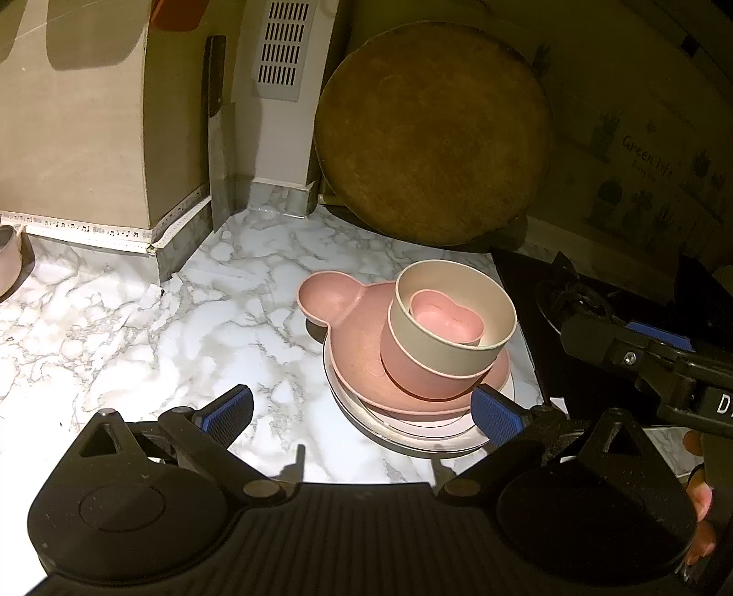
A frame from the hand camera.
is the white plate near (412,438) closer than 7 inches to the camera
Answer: Nope
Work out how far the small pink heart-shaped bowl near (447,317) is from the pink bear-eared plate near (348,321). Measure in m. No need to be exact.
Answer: About 0.10 meters
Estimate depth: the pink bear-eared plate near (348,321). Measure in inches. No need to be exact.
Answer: About 14 inches
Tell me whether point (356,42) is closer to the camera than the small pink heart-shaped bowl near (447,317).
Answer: Nope
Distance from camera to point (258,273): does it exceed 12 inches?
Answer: Yep
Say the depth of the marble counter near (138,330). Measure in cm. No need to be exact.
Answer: About 32 centimeters
